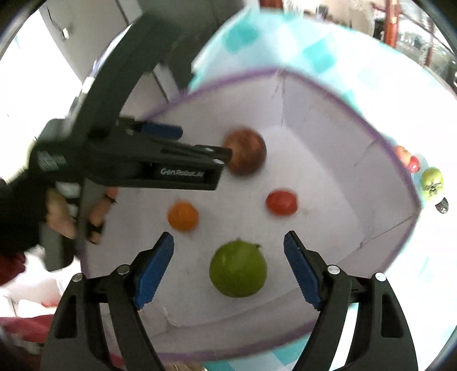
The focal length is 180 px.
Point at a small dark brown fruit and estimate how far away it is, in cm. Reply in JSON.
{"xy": [246, 143], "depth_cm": 21.9}
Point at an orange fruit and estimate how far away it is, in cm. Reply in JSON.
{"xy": [183, 215], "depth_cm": 21.0}
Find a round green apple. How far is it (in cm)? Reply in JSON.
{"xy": [240, 259], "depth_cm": 15.4}
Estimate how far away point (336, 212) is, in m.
0.199
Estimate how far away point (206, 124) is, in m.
0.251
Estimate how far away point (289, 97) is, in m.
0.246
